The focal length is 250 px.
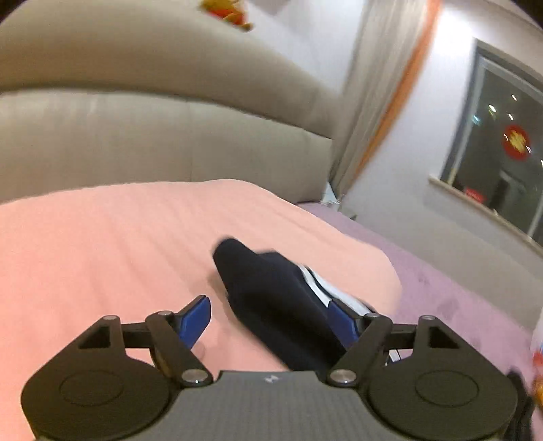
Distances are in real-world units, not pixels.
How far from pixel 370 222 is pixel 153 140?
1.615 m

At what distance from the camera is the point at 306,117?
990 mm

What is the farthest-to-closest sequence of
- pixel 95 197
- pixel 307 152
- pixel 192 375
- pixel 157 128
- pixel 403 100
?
pixel 403 100
pixel 307 152
pixel 157 128
pixel 95 197
pixel 192 375

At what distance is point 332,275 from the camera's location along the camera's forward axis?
32.3cm

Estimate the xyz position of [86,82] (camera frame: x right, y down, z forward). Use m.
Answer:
(-0.380, -0.327, 0.334)

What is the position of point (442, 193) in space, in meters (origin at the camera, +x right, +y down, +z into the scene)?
(1.175, -0.340, 1.445)

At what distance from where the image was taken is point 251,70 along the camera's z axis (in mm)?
644

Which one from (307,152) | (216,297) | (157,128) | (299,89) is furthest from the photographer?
(307,152)

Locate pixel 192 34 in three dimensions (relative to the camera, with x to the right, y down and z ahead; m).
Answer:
(-0.195, -0.513, 0.444)

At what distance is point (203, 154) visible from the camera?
0.629 m

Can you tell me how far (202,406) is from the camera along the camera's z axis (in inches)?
1.93

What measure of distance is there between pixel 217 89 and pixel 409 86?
148.7 centimetres

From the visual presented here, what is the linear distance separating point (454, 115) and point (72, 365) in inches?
79.61

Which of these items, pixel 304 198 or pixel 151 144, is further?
pixel 304 198

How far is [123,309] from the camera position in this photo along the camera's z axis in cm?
17.2

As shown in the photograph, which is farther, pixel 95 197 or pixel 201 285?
pixel 95 197

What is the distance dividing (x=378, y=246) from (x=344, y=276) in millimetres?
761

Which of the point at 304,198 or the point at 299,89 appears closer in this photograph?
the point at 299,89

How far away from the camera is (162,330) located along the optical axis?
0.083 m

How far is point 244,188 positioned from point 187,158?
220 mm

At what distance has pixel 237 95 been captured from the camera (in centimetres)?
66.3

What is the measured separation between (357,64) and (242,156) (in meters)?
1.361

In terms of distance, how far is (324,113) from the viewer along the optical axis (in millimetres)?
1071
